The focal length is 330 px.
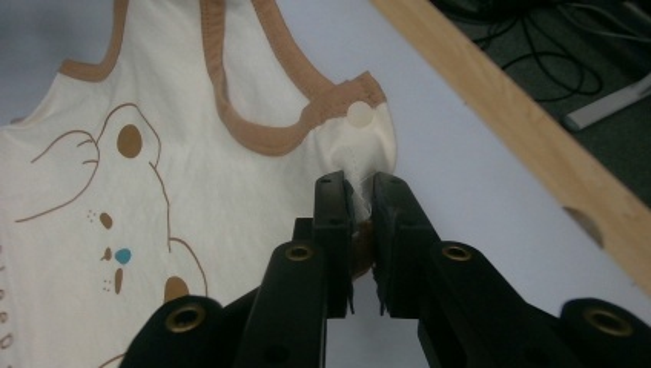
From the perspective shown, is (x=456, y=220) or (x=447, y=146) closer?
(x=456, y=220)

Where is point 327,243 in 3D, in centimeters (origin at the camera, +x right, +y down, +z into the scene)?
(0.1, 1.4, 7.8)

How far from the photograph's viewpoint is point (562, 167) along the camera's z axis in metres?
0.33

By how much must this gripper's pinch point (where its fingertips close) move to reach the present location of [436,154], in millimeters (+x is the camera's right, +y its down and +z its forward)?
(90, -33, 184)

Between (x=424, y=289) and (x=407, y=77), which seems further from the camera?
(x=407, y=77)

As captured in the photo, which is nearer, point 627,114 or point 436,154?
point 436,154

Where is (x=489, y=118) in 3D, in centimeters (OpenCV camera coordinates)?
(17.4, -6.9, 35.3)

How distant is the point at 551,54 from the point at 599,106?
31.0 centimetres

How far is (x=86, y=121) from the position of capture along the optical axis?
10.38 inches

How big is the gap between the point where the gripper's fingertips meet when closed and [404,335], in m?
0.15

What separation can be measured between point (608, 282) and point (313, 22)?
36.2 cm

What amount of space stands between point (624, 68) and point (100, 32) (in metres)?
1.82

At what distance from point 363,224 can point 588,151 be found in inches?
54.85

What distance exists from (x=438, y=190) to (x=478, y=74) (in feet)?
0.62

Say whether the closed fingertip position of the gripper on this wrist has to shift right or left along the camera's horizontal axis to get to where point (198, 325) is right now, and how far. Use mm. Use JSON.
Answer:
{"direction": "left", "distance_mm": 30}

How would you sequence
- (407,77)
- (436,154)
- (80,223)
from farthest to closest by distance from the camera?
1. (407,77)
2. (436,154)
3. (80,223)

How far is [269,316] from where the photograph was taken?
5.5cm

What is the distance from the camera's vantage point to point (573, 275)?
0.843 feet

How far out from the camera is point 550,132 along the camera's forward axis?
352mm

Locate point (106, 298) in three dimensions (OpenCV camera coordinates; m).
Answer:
(-0.142, 0.075, 0.215)

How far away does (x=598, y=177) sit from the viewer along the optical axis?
33.1 cm

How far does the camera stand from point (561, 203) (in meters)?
0.31

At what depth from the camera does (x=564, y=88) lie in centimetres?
128.1

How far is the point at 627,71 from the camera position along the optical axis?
136.0 centimetres

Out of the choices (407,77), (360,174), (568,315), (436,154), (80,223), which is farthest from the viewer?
(407,77)

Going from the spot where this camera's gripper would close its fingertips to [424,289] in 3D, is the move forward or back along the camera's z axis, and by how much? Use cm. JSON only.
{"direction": "back", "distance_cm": 3.7}

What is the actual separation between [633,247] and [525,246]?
0.12 m
